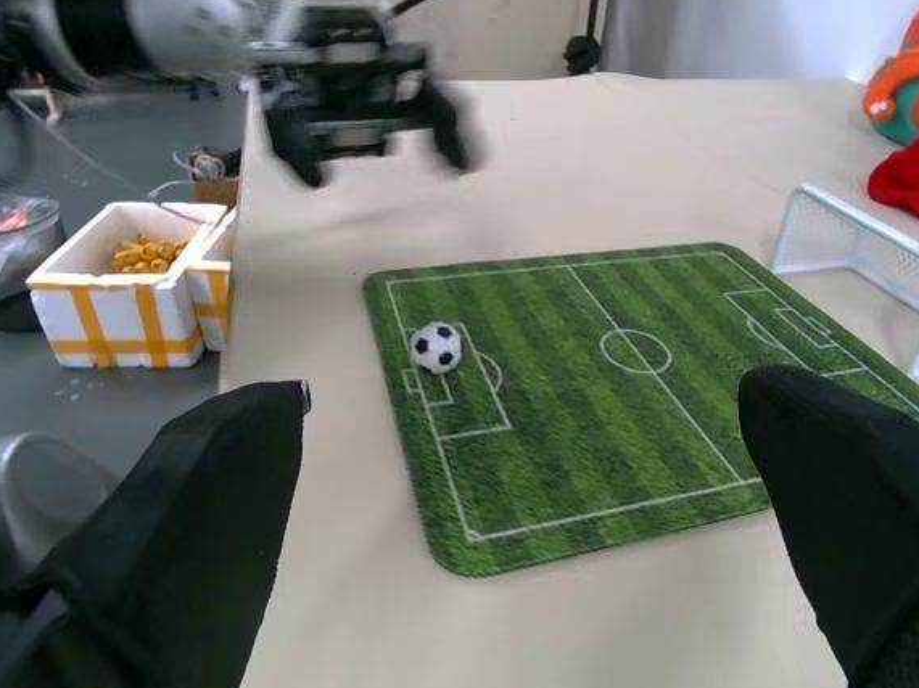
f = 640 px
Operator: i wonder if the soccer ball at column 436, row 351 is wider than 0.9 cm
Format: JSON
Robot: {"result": true}
